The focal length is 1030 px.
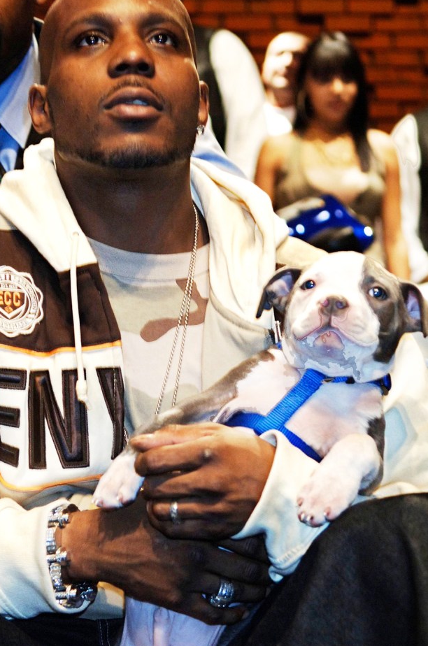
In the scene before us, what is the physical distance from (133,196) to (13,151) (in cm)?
68

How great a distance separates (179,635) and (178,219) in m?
0.90

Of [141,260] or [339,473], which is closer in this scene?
[339,473]

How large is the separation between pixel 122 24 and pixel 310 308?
0.78 meters

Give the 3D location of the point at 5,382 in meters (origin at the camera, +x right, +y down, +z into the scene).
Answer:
(-0.39, 0.11, 1.91)

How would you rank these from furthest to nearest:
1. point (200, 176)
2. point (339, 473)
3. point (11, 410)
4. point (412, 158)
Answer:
point (412, 158), point (200, 176), point (11, 410), point (339, 473)

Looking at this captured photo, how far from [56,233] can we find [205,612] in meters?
0.79

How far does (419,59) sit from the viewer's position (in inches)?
262

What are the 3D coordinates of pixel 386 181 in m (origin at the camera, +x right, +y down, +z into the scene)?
(0.69, -0.57, 4.10)

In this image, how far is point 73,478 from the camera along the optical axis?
1.92 metres

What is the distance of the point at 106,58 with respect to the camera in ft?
6.70

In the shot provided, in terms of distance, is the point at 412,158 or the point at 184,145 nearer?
the point at 184,145

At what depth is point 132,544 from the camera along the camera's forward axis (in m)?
1.75

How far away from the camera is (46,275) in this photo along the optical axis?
205cm

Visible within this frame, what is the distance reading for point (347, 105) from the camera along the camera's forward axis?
13.6ft

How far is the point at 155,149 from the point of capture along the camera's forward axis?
202cm

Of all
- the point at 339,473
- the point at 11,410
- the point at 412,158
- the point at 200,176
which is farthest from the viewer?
the point at 412,158

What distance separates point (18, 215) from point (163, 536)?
72cm

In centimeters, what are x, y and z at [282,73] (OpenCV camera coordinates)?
(32, -115, 474)

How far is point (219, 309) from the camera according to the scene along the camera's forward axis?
6.73ft

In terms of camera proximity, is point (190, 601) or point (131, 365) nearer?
point (190, 601)

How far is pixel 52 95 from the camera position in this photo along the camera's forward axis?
83.6 inches

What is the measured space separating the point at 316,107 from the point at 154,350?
2.32m
